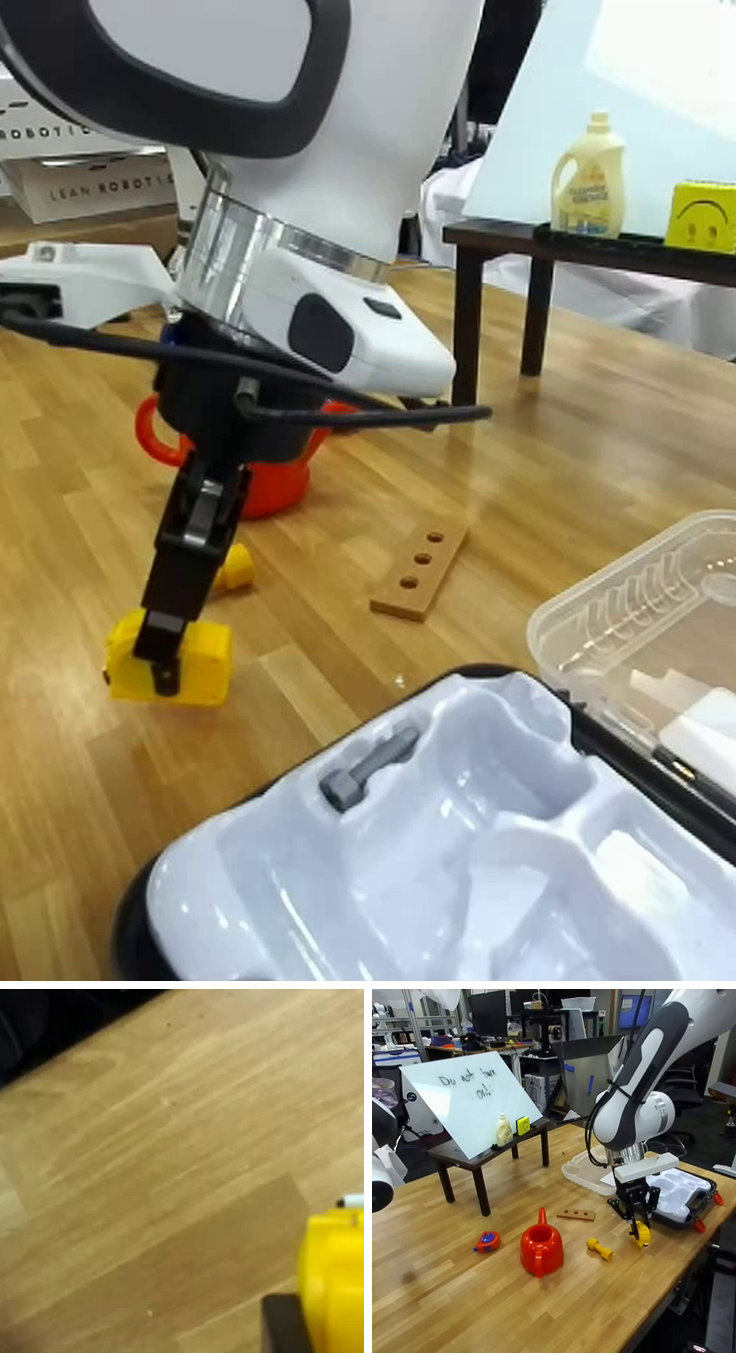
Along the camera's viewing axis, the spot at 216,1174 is 22.9 cm out.
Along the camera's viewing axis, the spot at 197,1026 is 23.6 cm out.
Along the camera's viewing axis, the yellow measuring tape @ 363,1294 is 15.8 cm out.
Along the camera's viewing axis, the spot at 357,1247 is 16.7 cm out.
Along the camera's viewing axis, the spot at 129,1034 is 23.9 cm out.
